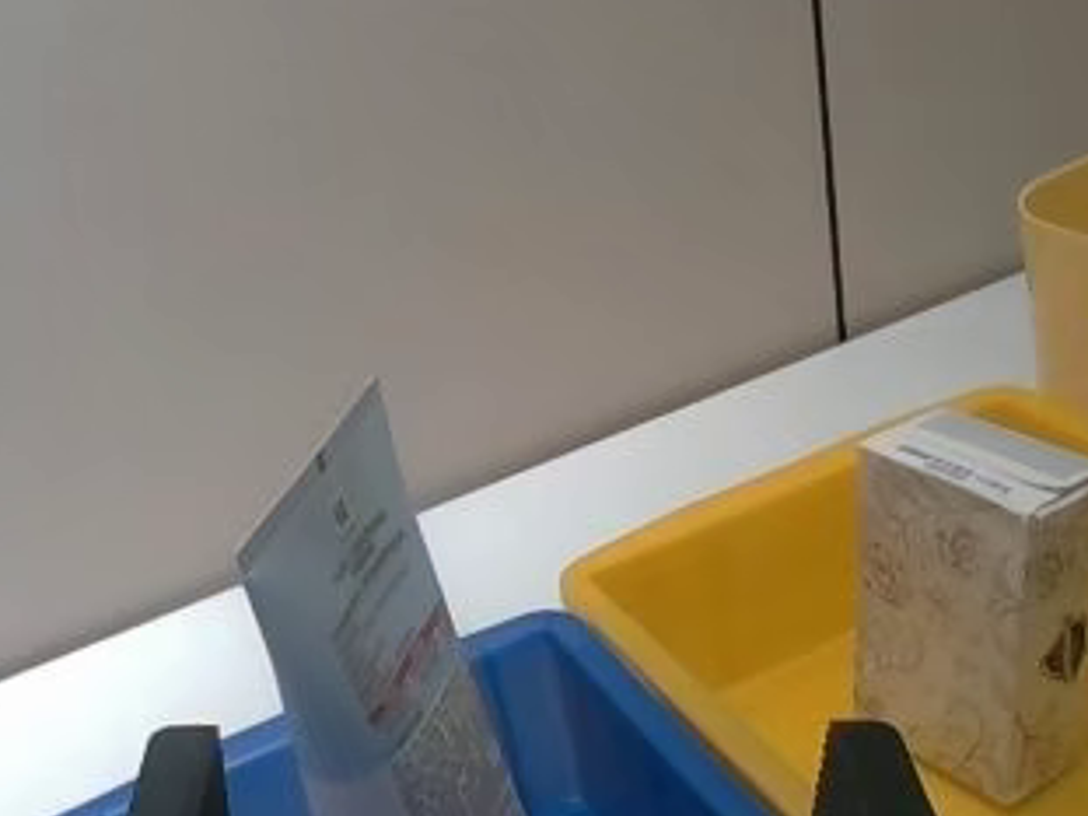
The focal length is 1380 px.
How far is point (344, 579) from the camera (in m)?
0.268
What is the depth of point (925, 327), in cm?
64.2
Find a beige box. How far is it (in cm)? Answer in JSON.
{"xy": [984, 544], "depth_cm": 34.8}
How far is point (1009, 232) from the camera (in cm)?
65.5
